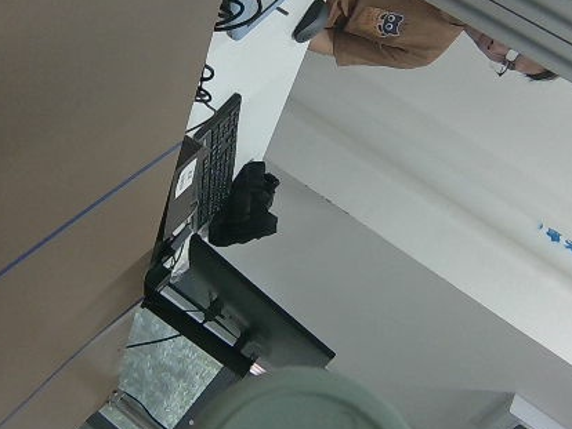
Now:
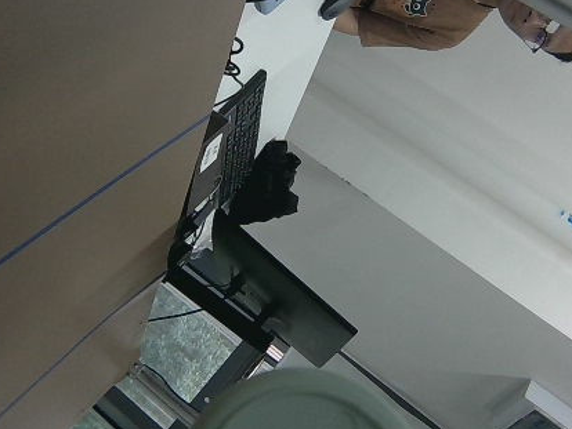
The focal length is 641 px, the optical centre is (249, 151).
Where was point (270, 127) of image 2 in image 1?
[247, 149]
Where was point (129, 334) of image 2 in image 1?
[107, 362]
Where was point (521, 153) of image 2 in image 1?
[499, 168]
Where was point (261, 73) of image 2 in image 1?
[236, 97]
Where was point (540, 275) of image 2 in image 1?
[521, 289]
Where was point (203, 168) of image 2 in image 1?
[179, 194]
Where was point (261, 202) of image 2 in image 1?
[240, 223]
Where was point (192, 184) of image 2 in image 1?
[167, 209]
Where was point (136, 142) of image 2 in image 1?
[105, 173]
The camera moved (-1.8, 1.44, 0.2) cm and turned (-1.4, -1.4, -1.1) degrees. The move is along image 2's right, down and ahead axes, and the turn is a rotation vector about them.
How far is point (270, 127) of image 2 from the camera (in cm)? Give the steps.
In image 1: (247, 149)
Lens distortion: small
Without the rotation = (247, 149) rotated by (1.4, 1.4, 1.1) degrees = (263, 133)
Shift in x = 263 − 270 = -7 px, too small to triangulate
Estimated depth ≈ 159.4 cm
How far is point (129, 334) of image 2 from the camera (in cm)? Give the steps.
In image 1: (107, 362)
Lens distortion: small
Without the rotation = (107, 362) rotated by (1.4, 1.4, 1.1) degrees = (121, 341)
Shift in x = 121 − 129 = -8 px, too small to triangulate
Estimated depth ≈ 124.3 cm
